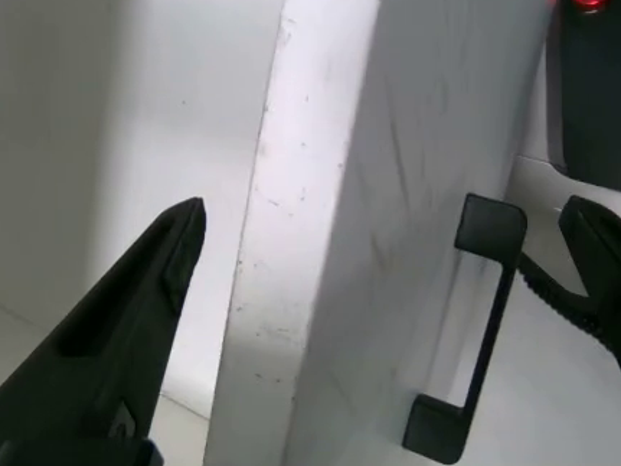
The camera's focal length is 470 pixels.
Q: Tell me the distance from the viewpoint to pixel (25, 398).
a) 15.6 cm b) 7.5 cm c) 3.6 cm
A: b) 7.5 cm
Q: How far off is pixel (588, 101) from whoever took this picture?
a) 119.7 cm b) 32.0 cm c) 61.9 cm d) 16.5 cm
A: b) 32.0 cm
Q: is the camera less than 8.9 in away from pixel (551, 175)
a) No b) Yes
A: a) No
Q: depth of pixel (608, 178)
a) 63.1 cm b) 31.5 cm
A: b) 31.5 cm
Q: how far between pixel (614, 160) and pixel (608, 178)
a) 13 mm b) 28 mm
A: a) 13 mm
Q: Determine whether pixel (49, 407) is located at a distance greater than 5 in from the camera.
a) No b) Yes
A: a) No
